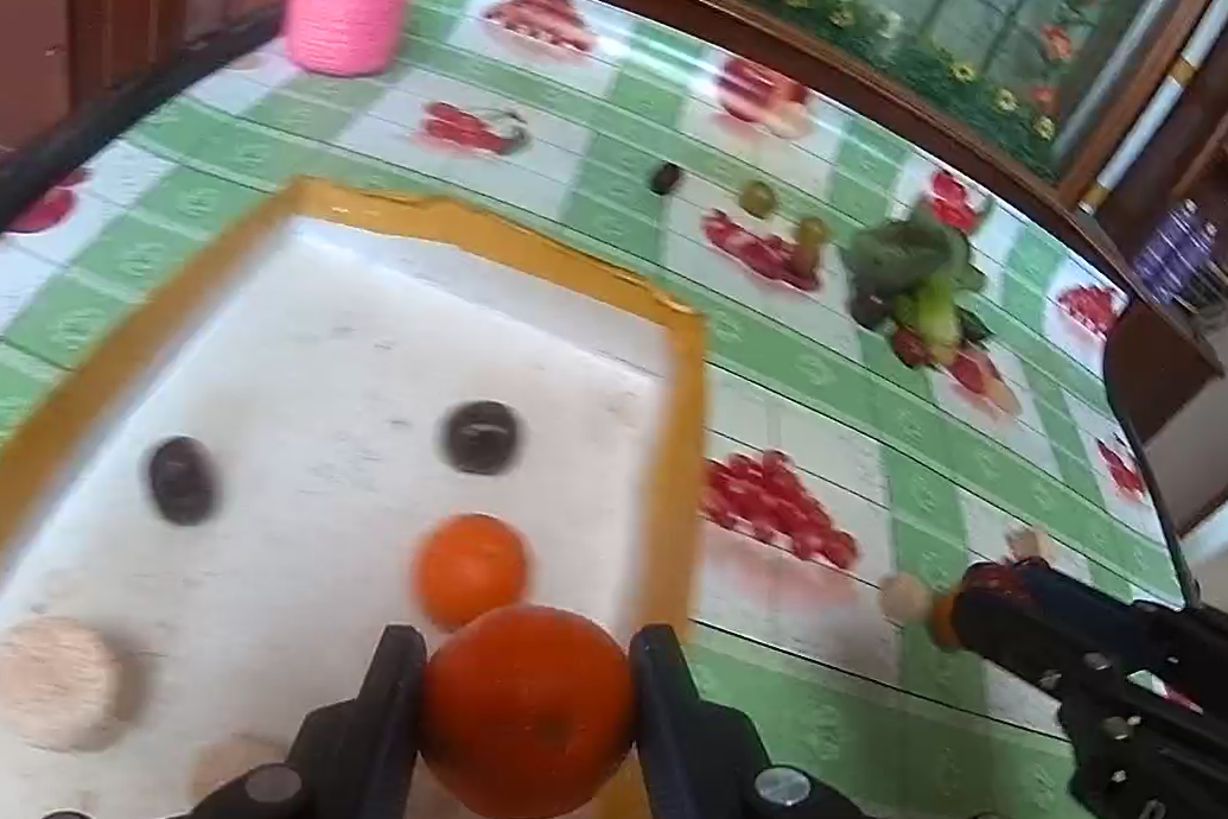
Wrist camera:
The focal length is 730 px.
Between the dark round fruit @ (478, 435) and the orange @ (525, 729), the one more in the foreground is the orange.
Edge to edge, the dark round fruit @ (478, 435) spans 1 in.
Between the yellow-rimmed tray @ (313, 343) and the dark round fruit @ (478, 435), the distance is 3 in.
